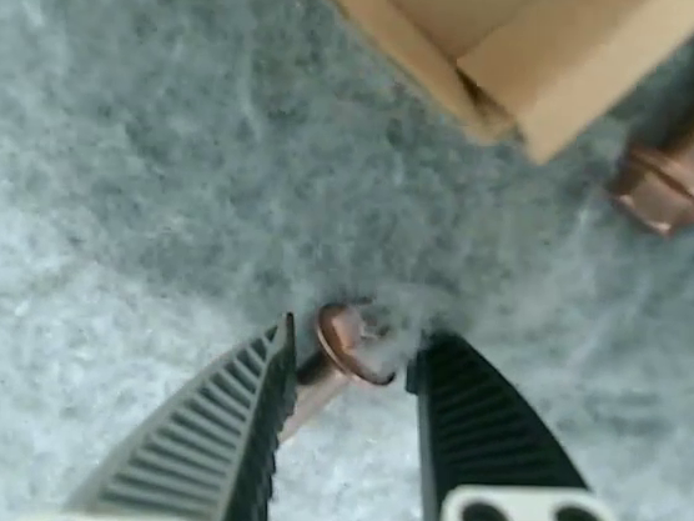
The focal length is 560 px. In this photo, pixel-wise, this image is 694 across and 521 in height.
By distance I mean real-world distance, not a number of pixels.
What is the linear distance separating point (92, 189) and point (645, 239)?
124 mm

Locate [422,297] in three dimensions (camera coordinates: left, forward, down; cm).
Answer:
(-1.8, 13.1, 0.9)

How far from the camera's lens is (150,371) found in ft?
0.479

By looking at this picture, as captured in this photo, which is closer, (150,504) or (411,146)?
(150,504)

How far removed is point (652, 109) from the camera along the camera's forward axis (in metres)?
0.113

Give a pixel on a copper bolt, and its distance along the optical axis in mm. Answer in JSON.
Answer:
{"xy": [347, 345], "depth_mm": 134}

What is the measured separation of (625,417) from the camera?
0.137m

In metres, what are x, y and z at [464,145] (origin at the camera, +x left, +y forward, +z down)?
(-0.025, 0.119, -0.024)

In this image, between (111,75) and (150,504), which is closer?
(150,504)

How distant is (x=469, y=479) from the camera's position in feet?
0.278

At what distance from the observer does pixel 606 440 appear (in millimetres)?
140

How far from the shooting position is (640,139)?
0.115 metres

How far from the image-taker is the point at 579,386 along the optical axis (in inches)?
5.33

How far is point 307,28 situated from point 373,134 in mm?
25

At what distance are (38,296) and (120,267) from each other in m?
0.024

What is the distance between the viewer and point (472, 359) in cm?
11.6
